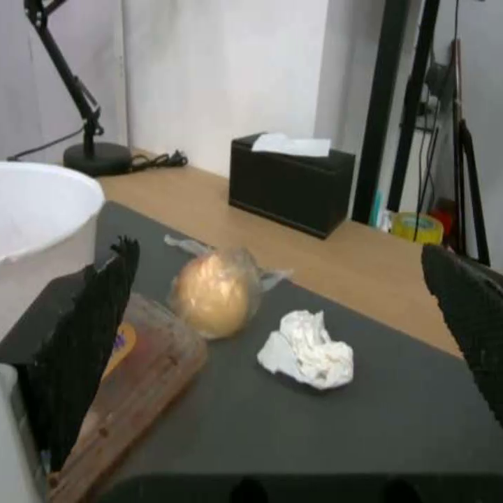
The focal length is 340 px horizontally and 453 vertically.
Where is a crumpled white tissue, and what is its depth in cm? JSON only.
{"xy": [307, 348], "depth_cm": 32.1}
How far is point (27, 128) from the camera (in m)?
1.069
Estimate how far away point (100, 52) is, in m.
0.892
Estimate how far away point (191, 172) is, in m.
0.800
